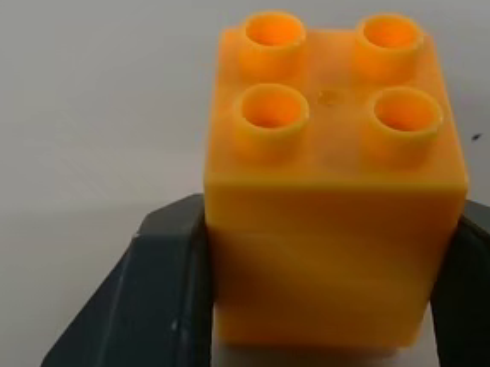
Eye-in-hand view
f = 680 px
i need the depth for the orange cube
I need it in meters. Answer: 0.080 m
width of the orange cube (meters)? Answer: 0.031 m
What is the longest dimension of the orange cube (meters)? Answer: 0.047 m
